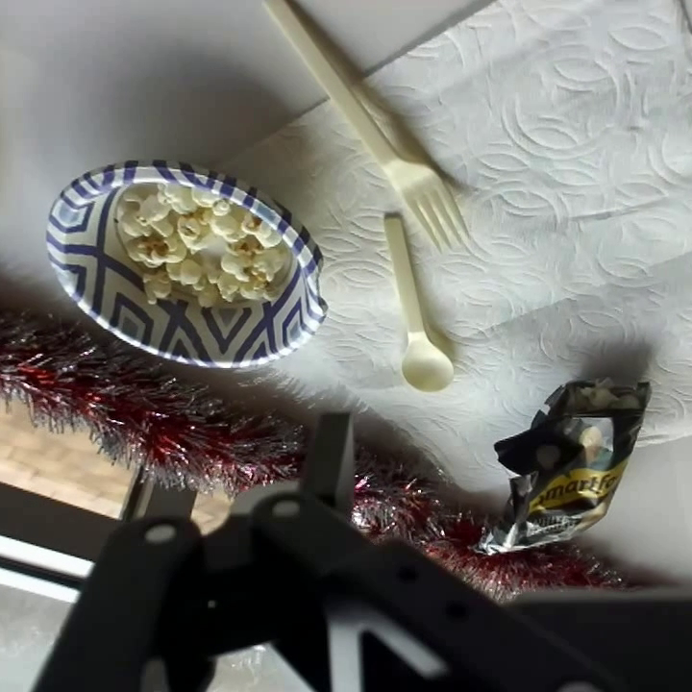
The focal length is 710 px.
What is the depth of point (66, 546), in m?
0.614
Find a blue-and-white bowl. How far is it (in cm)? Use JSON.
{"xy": [242, 334], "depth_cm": 43.0}
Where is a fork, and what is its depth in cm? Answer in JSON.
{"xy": [418, 184], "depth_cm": 36.3}
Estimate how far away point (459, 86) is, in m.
0.323
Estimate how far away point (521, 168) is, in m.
0.354
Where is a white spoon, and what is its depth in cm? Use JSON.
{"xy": [427, 366], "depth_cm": 47.3}
